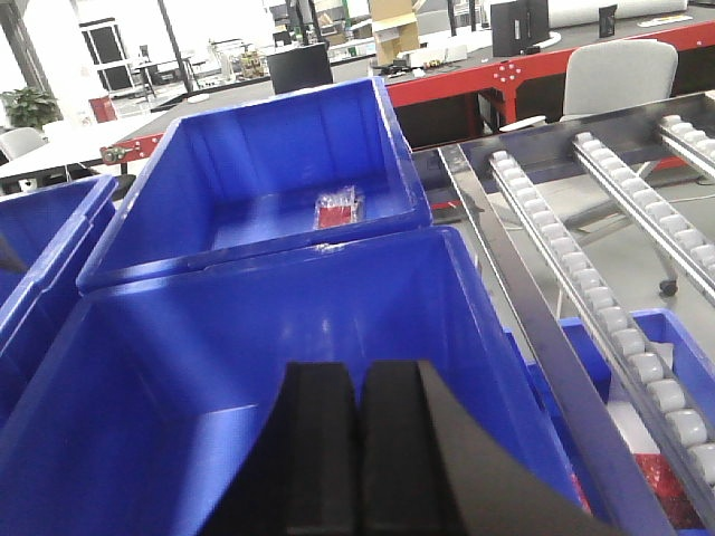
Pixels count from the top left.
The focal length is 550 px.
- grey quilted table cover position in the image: not in frame
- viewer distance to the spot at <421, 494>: 78 millimeters
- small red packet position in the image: <339, 210>
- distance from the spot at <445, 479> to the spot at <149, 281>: 472 millimeters
